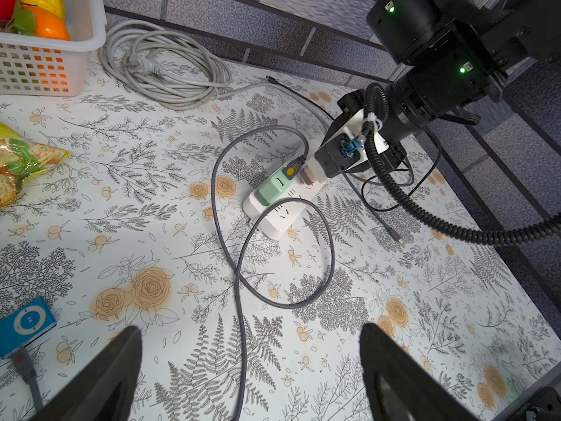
How close are the fingertips to the blue music player @ (22, 325), distance-wise? (Unit: inches) Tell me briefly.
The blue music player @ (22, 325) is 9.7 in away.

Determine how far the end effector tips are from the single white power strip @ (278, 219). (Unit: inches) Tell me briefly.
11.2 in in a straight line.

